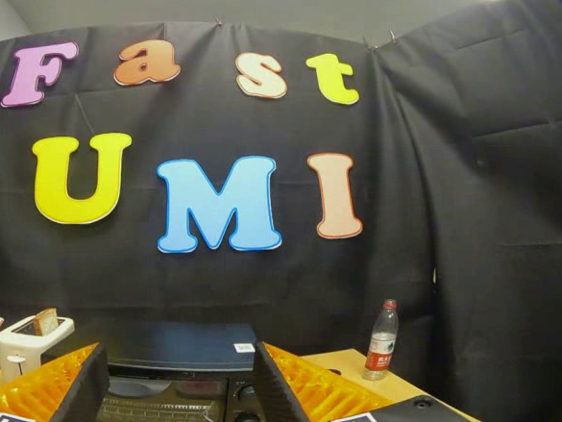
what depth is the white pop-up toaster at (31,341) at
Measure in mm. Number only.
369
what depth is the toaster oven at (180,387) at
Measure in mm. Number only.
329
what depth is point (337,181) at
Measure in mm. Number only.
1017
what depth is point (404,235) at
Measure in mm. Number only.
1002
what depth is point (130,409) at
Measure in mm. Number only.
311
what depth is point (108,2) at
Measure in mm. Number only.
1328
